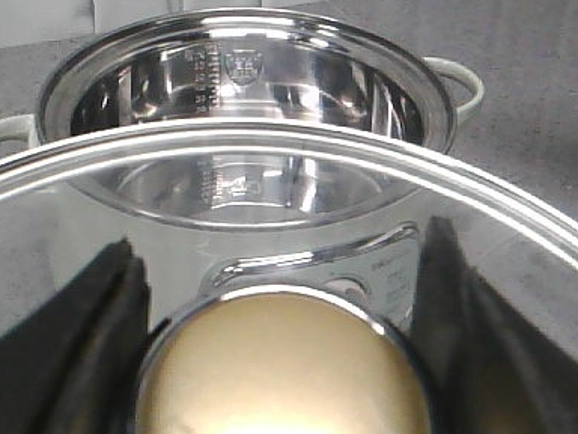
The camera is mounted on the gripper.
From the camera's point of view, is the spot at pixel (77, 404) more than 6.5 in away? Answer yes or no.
No
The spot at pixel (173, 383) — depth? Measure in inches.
It's 3.7 in away.
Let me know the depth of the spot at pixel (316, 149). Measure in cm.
Somewhere near 19.0 cm.
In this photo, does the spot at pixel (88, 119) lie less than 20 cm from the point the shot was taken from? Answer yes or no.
No
